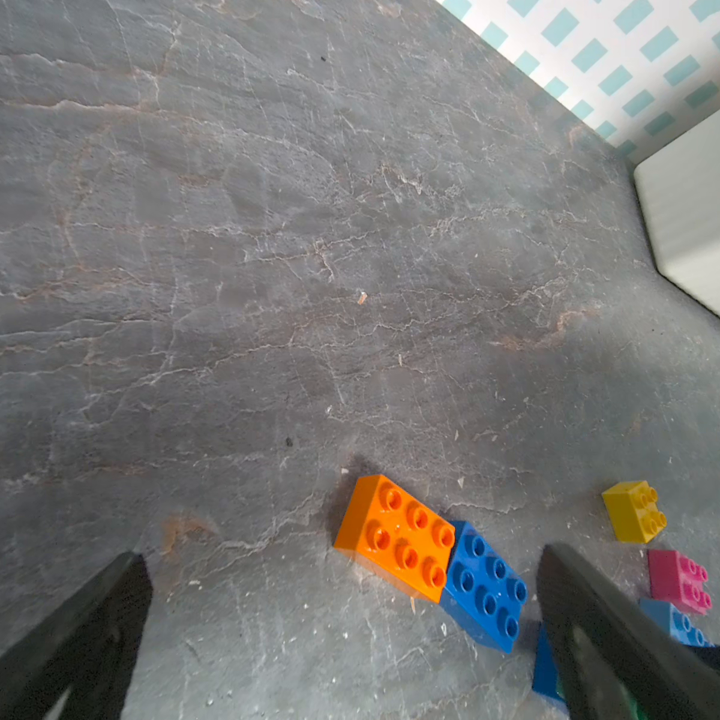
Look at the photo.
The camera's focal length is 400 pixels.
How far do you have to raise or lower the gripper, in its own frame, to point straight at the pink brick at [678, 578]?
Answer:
Shift 0.173 meters down.
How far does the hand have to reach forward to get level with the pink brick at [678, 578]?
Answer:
About 0.121 meters.
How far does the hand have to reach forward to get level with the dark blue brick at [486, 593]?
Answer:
About 0.055 meters.
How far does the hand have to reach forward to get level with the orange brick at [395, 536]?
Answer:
About 0.058 meters.
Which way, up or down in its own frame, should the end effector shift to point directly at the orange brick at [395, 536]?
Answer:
You'd move down.
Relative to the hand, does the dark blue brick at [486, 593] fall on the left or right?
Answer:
That's right.
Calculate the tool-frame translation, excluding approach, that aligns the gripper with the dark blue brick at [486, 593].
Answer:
It's 0.068 meters right and 0.088 meters down.
